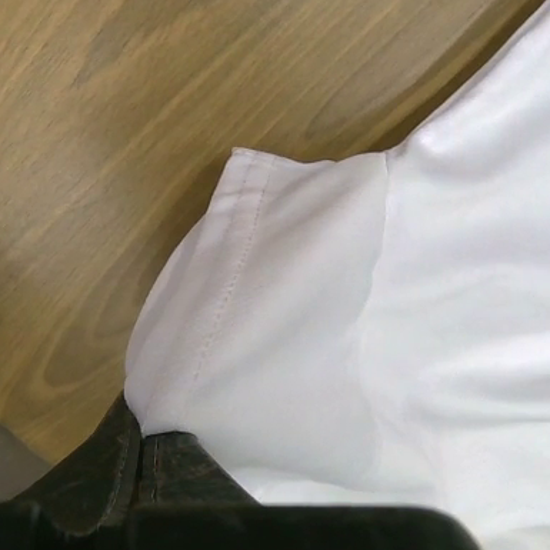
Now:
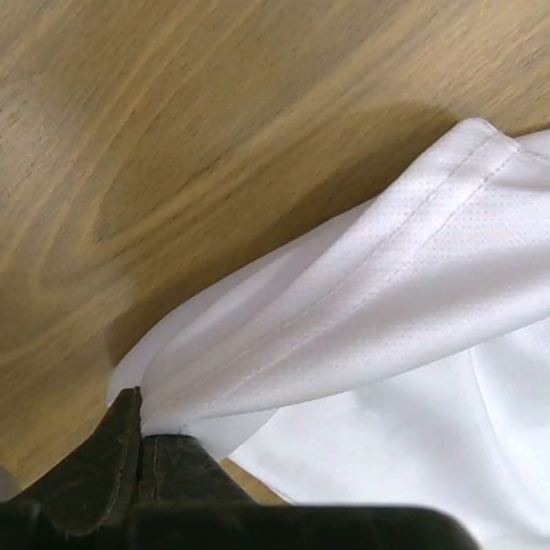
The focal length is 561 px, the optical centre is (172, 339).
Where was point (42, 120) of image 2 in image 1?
[101, 227]
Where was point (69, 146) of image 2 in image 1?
[118, 243]
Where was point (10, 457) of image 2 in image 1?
hidden
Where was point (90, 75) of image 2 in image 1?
[134, 199]
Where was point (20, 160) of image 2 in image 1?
[85, 252]
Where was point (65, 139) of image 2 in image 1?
[115, 239]
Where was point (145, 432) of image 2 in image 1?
on the gripper
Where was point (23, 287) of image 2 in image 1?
[82, 338]
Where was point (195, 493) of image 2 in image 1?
on the gripper
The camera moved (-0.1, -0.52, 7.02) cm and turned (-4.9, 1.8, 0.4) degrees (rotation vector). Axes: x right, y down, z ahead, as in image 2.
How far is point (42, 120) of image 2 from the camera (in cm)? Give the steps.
Same point in image 1: (101, 227)
Lens distortion: small
With the camera's turn undone = (101, 227) rotated by (4.9, -1.8, -0.4) degrees = (80, 176)
Disparity in y = 176 − 120 = 56 px
Pixels from centre = 176 − 339 = -163 px
Depth = (focal length × move down − pixels from centre × move ahead) / disparity = (561 × (-0.52) − (-163) × 7.02) / 56 = (-291.72 − (-1144.26)) / 56 = 852.54 / 56 = 15.2 cm
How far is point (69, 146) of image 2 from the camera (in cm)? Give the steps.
Same point in image 1: (118, 243)
Lens distortion: small
With the camera's turn undone = (118, 243) rotated by (4.9, -1.8, -0.4) degrees = (98, 193)
Disparity in y = 193 − 146 = 47 px
Pixels from centre = 193 − 339 = -146 px
Depth = (focal length × move down − pixels from centre × move ahead) / disparity = (561 × (-0.52) − (-146) × 7.02) / 47 = (-291.72 − (-1024.92)) / 47 = 733.2 / 47 = 15.6 cm
